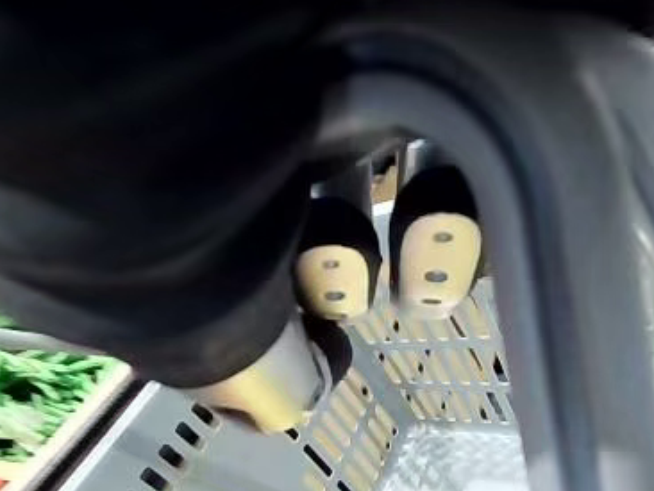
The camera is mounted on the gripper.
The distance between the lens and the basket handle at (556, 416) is 5.5 centimeters.
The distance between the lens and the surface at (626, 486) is 5.4 centimeters.
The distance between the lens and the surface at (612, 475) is 5.4 centimeters.
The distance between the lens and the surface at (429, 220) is 8.1 centimeters.
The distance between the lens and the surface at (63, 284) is 6.1 centimeters.
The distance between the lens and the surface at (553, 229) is 5.3 centimeters.
